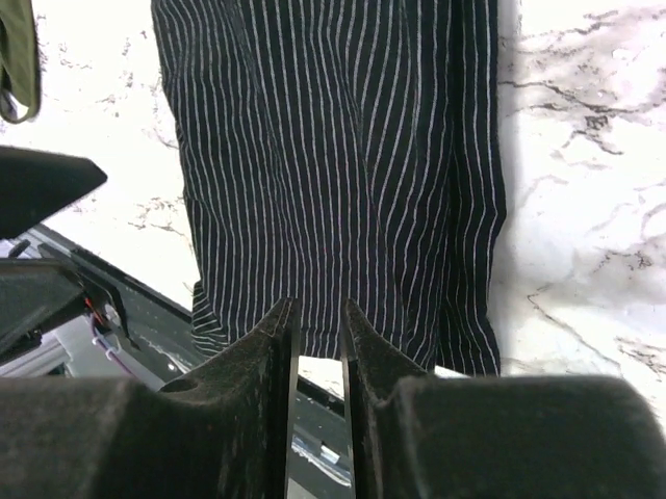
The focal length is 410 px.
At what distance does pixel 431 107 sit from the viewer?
13.7 cm

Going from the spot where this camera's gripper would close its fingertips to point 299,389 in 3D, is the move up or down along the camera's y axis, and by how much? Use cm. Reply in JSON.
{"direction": "down", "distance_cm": 8.1}

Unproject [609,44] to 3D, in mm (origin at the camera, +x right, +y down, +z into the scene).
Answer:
(74, -57, 109)

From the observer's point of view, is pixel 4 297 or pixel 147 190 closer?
pixel 4 297

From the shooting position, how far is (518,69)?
12.5cm

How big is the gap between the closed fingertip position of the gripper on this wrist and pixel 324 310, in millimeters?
71

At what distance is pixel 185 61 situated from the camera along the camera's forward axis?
19.8 centimetres

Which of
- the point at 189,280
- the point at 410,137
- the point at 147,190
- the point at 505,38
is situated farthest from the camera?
the point at 189,280

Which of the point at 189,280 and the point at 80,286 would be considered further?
the point at 189,280

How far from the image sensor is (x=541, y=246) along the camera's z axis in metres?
0.144

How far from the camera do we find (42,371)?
70.4 centimetres

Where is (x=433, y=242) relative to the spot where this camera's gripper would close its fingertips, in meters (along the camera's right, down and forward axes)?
(0.044, -0.023, 0.012)

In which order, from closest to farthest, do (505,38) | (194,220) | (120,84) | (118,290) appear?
1. (505,38)
2. (194,220)
3. (120,84)
4. (118,290)

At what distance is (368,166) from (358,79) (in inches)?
1.27

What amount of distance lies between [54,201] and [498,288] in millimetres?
210

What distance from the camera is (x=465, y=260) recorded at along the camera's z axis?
16.3cm

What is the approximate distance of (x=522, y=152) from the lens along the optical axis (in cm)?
13.4

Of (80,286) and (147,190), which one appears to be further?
(147,190)

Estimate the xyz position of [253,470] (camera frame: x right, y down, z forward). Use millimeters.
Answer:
(-16, 43, 79)

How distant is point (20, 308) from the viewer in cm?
14.1

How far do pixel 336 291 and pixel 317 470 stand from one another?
19.5 cm

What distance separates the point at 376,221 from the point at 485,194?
1.98 inches

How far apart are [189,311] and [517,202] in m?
0.294

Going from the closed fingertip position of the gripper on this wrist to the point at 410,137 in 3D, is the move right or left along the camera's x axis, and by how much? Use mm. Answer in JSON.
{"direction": "right", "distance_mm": 32}

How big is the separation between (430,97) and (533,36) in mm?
34

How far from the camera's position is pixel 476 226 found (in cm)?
15.4

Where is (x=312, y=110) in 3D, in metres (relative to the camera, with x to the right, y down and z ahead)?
(-0.010, -0.061, 0.174)
